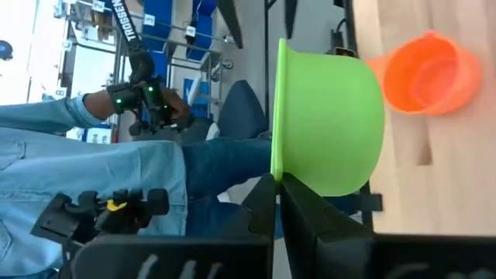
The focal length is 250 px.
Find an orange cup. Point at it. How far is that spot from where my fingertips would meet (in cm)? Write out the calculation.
Where the fingertips would meet: at (273, 184), depth ≈ 10.9 cm
Orange cup: at (428, 73), depth ≈ 31.0 cm
Ahead = object depth − fingertip depth = 31.0 − 10.9 = 20.1 cm
Right of the fingertips ≈ 21.3 cm
Down from the fingertips ≈ -10.4 cm
Total distance = √(ahead² + right² + down²) = √(20.1² + 21.3² + (-10.4)²) = 31.1 cm
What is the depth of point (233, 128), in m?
1.673
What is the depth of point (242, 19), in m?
3.143
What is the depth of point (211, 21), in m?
3.291
